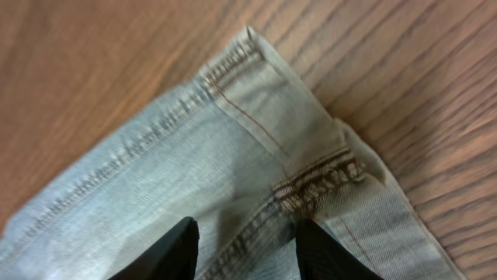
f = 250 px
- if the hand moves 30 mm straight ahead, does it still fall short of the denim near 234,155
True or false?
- true
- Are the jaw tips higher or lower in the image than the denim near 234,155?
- lower
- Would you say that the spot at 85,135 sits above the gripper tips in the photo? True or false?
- true
